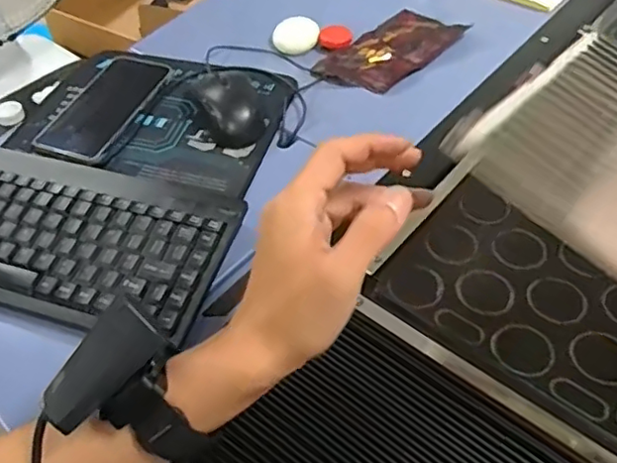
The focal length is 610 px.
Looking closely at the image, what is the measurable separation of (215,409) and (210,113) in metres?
0.35

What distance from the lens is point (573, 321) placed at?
0.46 metres

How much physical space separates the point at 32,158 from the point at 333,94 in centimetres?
30.4

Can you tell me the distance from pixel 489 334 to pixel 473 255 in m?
0.07

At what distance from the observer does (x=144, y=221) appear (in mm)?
485

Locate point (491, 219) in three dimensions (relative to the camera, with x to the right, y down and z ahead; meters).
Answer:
(0.154, -0.010, 0.530)

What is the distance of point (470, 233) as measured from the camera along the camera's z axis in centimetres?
51.5

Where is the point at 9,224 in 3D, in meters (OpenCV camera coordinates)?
(-0.248, -0.006, 0.485)

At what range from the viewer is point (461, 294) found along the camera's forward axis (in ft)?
1.55

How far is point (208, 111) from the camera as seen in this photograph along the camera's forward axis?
0.61 meters

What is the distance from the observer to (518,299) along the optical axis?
471 millimetres

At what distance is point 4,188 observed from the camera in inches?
19.98

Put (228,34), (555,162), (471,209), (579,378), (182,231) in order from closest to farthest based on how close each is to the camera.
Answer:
(555,162) → (579,378) → (182,231) → (471,209) → (228,34)

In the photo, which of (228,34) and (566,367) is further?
(228,34)

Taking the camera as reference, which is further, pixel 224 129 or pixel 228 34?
pixel 228 34

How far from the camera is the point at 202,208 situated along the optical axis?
0.51 metres

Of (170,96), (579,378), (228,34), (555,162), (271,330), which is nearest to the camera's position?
(271,330)

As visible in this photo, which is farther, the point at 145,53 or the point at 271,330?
the point at 145,53

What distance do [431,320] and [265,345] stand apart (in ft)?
0.61

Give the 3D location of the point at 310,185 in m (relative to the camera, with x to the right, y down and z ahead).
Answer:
(0.001, -0.024, 0.321)

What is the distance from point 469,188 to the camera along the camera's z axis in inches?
21.81

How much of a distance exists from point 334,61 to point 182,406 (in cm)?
50.1

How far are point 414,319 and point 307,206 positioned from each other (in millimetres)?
183
